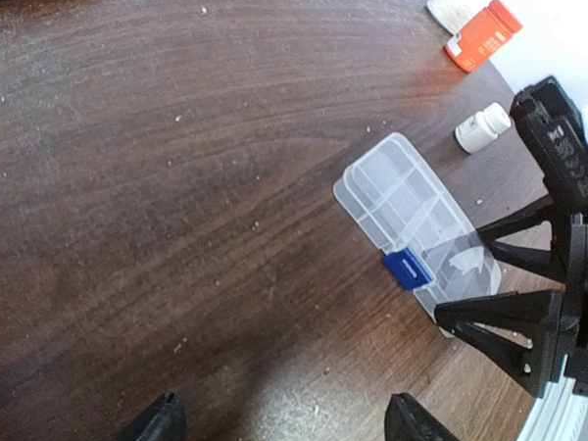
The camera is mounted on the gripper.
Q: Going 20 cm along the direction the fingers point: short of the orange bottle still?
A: Yes.
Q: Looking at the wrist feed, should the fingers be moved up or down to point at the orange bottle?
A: up
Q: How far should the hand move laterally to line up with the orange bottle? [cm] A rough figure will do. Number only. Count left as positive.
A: -25
